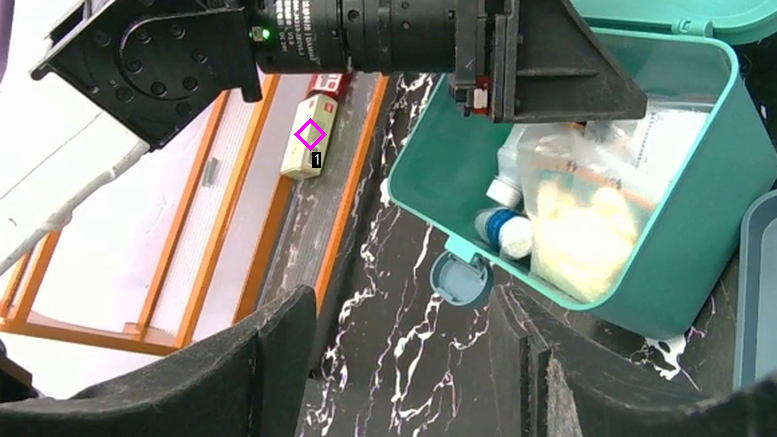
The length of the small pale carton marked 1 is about 0.12 m.
